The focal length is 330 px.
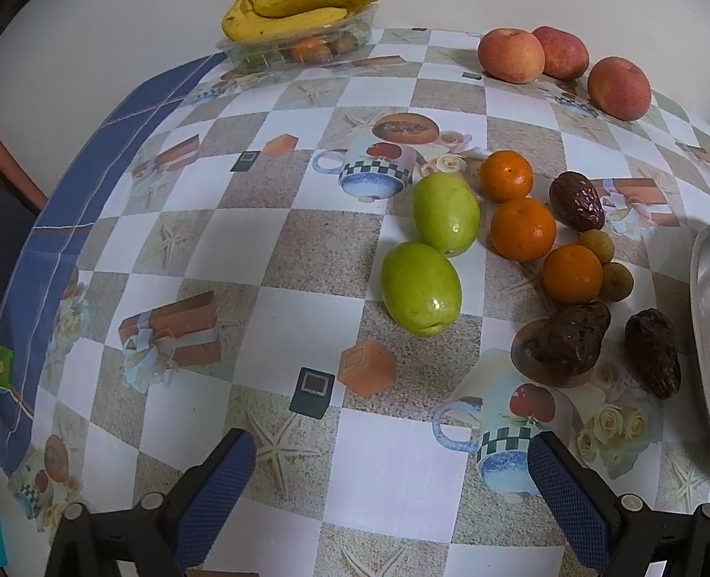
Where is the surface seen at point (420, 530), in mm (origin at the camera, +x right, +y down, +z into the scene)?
(30, 117, 125)

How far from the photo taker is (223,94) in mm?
334

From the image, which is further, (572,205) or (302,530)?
(572,205)

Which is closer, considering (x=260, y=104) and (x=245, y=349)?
(x=245, y=349)

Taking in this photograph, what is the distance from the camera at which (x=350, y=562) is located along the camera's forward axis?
0.122 meters

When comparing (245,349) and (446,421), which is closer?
(446,421)

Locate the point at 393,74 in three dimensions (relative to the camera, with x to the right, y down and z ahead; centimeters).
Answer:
(3.3, -22.7, 29.0)

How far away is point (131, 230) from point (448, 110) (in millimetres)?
301

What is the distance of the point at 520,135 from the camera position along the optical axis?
0.227 metres

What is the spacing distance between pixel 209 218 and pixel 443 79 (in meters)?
0.255

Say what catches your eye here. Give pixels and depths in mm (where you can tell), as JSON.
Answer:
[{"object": "clear plastic tray", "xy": [255, 52]}, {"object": "checked tablecloth", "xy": [255, 258], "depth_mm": 210}]

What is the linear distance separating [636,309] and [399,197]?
0.179m

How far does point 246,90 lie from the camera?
1.065 feet

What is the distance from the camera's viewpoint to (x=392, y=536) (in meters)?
0.126

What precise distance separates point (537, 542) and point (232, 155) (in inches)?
14.07

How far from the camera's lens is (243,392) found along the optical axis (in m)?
0.170

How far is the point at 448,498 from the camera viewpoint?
0.130 metres

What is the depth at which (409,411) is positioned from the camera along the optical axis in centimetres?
15.3
